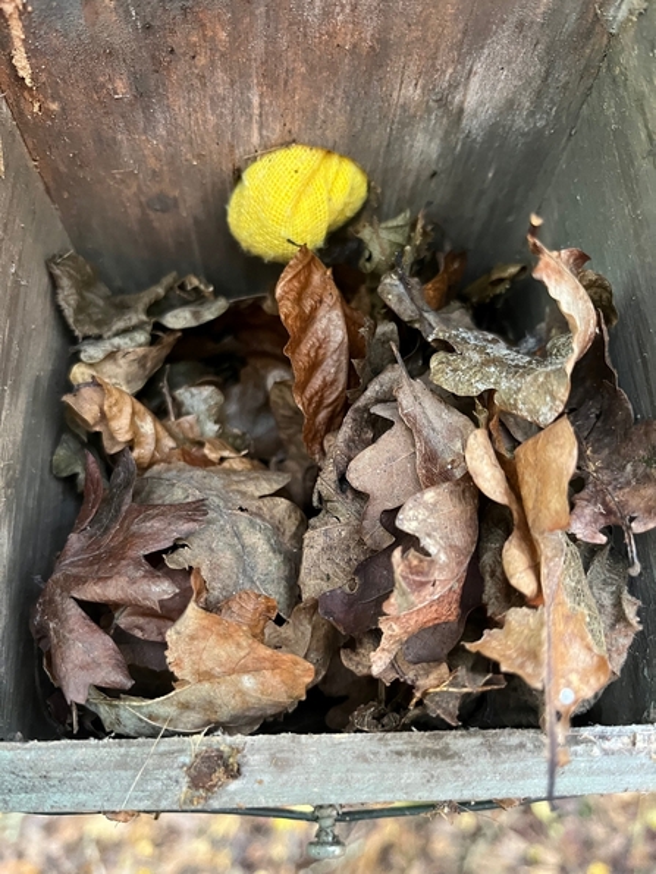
the fallen leaf on ground located at (x=106, y=578) camera distance (inches): 10.8
the dry brown leaf located at (x=562, y=584) camera distance (inches): 9.4
the spot at (x=520, y=204) camera distance (inches): 13.9
the spot at (x=231, y=258) camera distance (inches): 14.0
the spot at (x=84, y=684) camera distance (inches): 10.6
